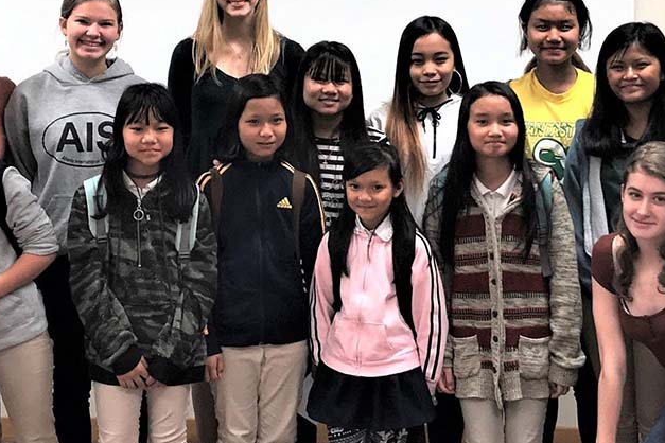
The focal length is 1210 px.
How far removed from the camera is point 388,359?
9.76 ft

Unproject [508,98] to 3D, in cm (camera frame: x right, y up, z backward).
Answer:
(43, 30, -297)

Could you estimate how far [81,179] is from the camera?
127 inches

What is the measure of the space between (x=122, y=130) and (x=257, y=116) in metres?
0.34

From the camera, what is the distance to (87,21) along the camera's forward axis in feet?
10.6

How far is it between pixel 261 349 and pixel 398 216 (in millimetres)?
494

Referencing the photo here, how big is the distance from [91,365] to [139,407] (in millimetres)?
164

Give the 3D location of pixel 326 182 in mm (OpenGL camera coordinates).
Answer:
(-17, 102, -3204)

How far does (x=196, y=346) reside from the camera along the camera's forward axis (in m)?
2.98

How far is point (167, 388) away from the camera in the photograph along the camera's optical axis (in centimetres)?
303

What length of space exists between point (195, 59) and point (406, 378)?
1.07 metres

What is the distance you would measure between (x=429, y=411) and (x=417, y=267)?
363 millimetres

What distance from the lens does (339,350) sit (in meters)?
3.00

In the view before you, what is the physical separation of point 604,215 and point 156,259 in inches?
44.6

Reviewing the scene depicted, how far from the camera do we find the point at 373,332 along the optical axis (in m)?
2.97

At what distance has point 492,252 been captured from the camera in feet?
9.90

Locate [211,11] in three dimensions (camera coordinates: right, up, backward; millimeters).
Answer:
(-336, 584, -3369)

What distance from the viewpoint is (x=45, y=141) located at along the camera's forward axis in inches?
128
